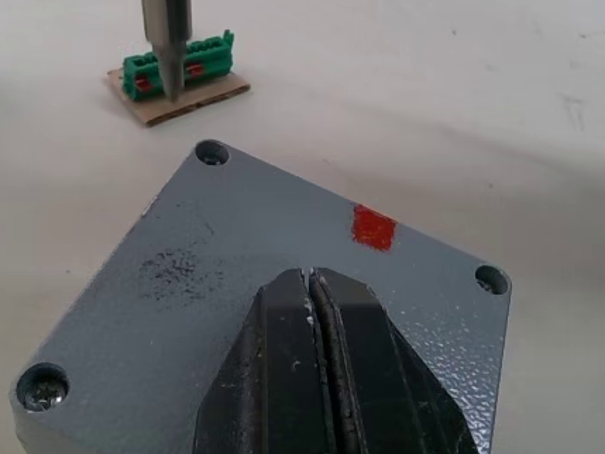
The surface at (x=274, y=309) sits 8.3 cm from the camera.
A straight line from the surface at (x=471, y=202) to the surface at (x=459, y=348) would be 12.5 cm long.
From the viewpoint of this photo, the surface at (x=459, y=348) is 10.7 cm away.
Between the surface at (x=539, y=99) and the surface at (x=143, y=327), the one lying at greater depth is the surface at (x=539, y=99).
